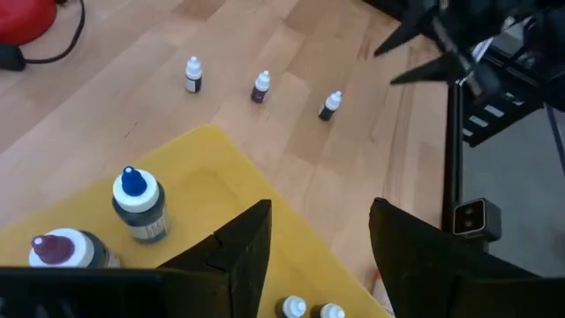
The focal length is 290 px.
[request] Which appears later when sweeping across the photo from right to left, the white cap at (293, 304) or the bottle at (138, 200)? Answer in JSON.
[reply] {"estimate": "the bottle"}
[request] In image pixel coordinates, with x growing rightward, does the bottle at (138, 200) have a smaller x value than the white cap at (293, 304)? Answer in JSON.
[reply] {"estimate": "yes"}
